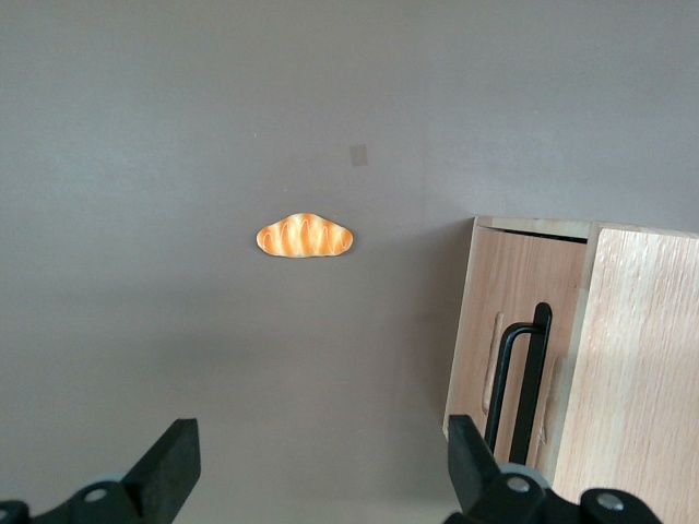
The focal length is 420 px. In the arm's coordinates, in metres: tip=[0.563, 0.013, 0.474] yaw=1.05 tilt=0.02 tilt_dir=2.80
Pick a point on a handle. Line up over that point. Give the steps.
Handle: at (540, 328)
Going straight down, the gripper lands at: (344, 258)
Gap right in the image ≈ 0.177 m
Gap up in the image ≈ -0.032 m
Image right, in the arm's axes = (cos(yaw), sin(yaw)) = (cos(1.05), sin(1.05)) = (0.498, 0.867)
Image up, in the arm's axes = (-sin(yaw), cos(yaw)) = (-0.867, 0.498)
Move = gap right × image right + gap up × image up = 0.177 × (0.498, 0.867) + (-0.032) × (-0.867, 0.498) = (0.116, 0.138) m
New position = tip + move = (0.563, 0.013) + (0.116, 0.138) = (0.679, 0.151) m
Length of the move = √(0.116² + 0.138²) = 0.180 m
Lined up before moving (within 0.02 m)? 0.180 ≥ 0.02, so no
